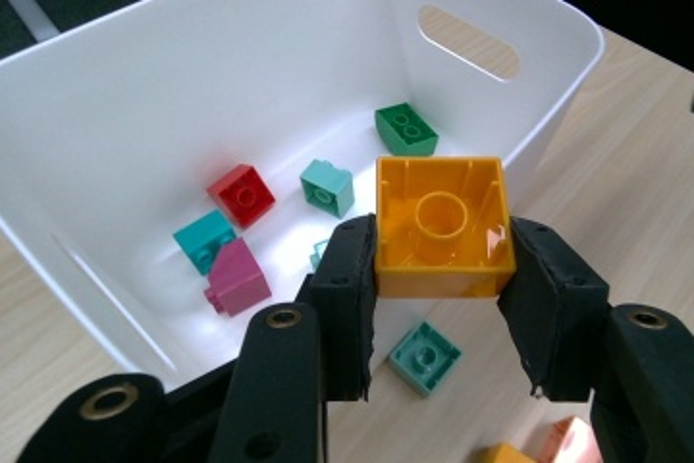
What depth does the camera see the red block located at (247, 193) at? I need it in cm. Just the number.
29.0
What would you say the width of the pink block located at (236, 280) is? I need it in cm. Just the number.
3.3
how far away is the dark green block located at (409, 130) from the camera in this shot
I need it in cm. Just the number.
33.4
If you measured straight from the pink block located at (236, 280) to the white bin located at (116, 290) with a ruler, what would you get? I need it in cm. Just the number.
5.8
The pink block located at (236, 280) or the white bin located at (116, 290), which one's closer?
white bin
